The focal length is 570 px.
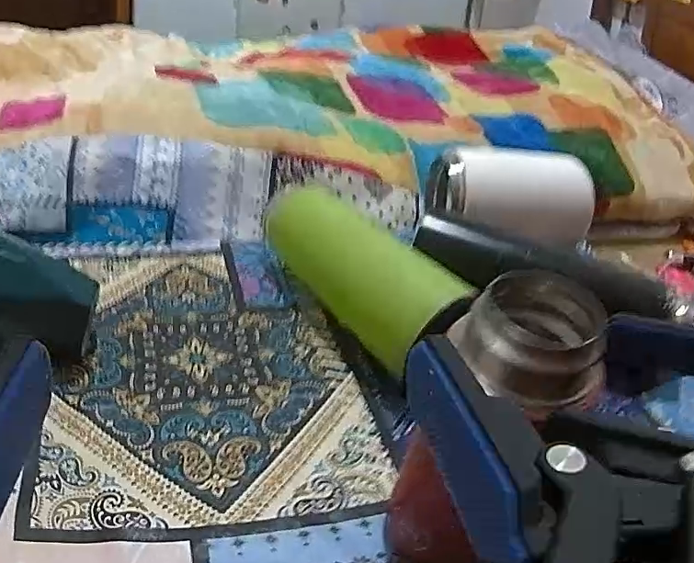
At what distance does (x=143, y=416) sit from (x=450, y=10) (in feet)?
7.88

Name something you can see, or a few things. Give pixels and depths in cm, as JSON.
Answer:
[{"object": "dark green cup", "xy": [15, 288], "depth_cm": 25.6}, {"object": "patterned cloth", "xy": [194, 385], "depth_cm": 30.2}]

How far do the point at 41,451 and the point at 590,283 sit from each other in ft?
1.08

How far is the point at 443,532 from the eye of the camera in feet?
0.67

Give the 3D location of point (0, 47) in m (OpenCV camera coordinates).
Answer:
(-0.520, -0.350, 0.686)

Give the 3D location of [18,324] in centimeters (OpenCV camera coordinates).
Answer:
(-16.9, 2.8, 26.0)

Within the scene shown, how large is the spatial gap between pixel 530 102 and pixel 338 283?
0.82 m

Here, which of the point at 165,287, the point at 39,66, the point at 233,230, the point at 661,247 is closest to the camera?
the point at 165,287

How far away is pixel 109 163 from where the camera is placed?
54.4 cm

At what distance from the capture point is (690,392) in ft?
1.14

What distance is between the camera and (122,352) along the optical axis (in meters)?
0.31

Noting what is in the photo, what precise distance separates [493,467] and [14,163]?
1.976 ft

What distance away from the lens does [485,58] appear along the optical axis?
1157 millimetres

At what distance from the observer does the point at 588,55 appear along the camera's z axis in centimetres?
126.3

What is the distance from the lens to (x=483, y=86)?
3.401ft

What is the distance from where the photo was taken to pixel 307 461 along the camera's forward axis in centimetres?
27.2

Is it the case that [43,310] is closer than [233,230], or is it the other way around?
[43,310]
